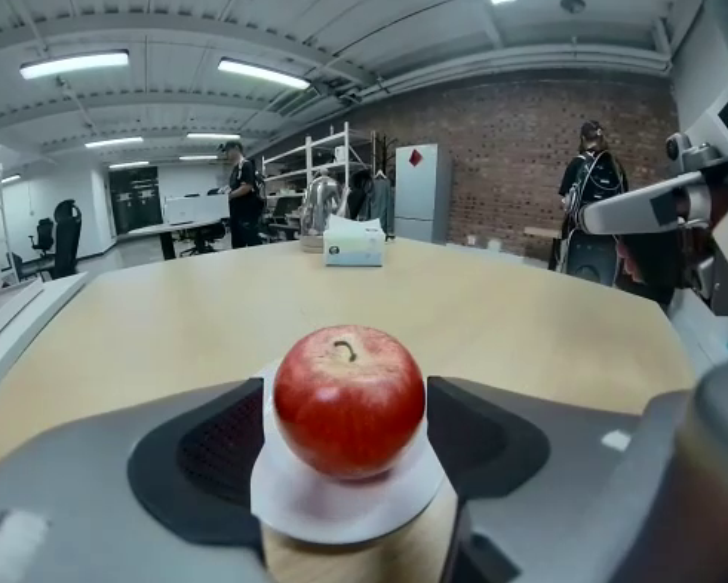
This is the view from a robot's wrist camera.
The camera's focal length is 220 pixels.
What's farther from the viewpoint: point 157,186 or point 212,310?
point 157,186
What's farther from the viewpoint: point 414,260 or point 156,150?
point 156,150
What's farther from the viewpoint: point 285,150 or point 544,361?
point 285,150
